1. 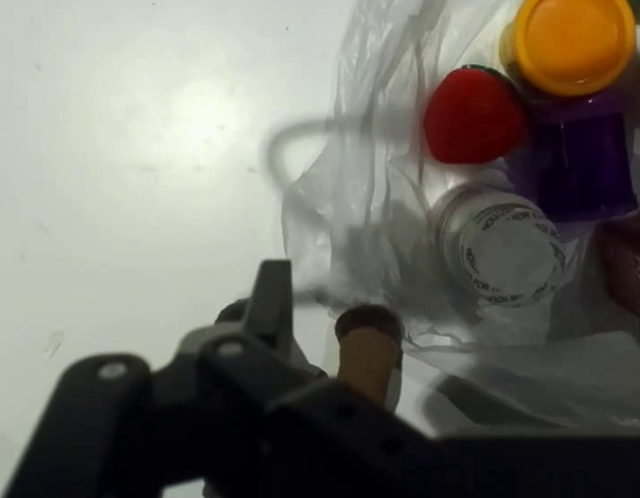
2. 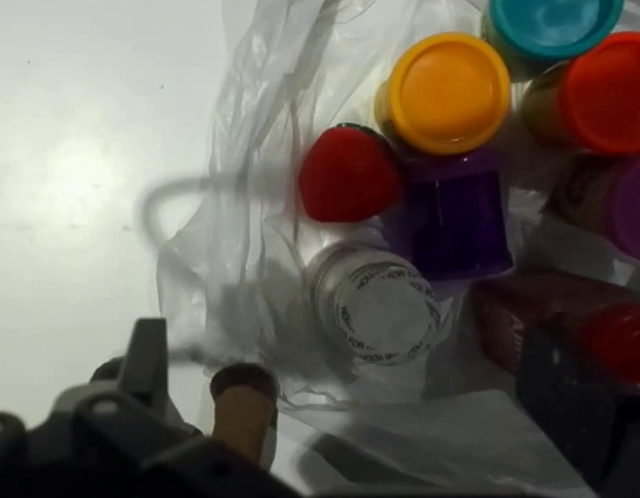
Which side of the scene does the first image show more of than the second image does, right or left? left
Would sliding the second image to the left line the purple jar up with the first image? no
